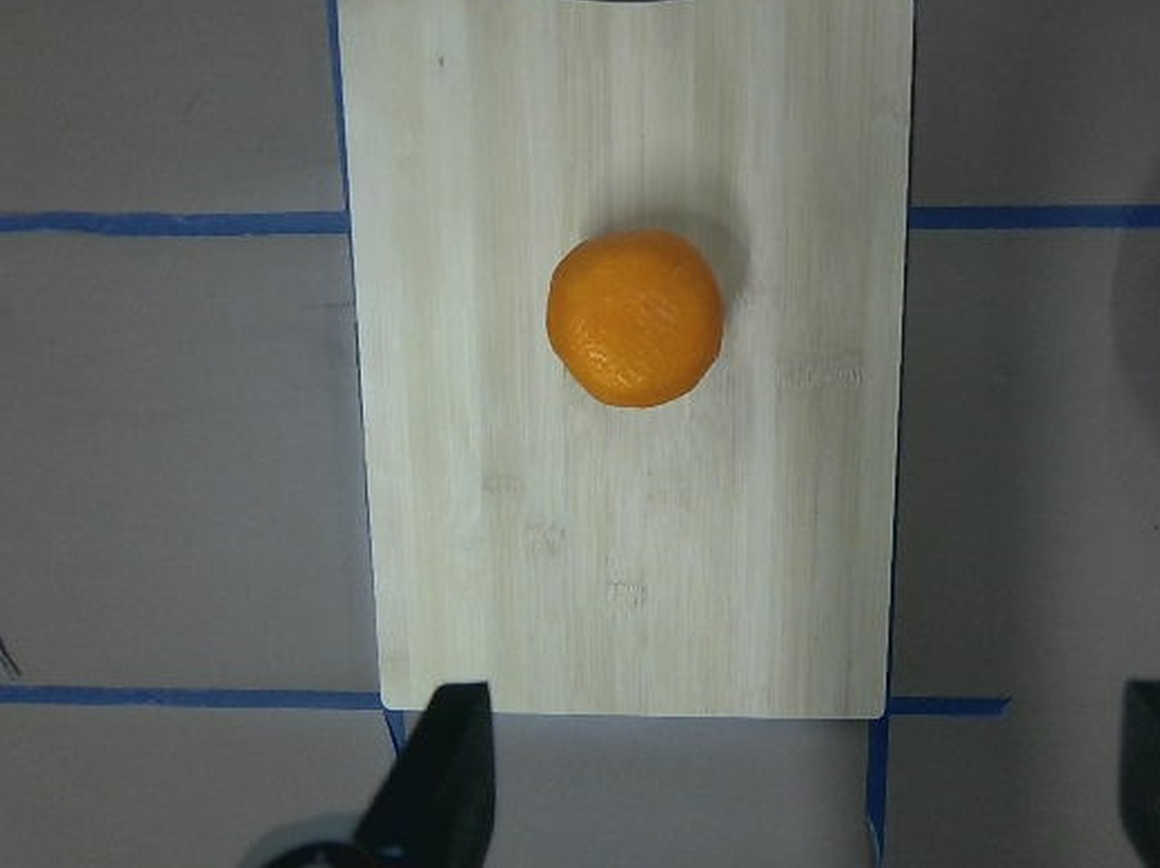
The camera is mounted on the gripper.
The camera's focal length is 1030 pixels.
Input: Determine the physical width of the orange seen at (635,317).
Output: roughly 6.9 cm
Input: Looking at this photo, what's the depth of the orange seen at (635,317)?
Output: Somewhere near 38.6 cm.
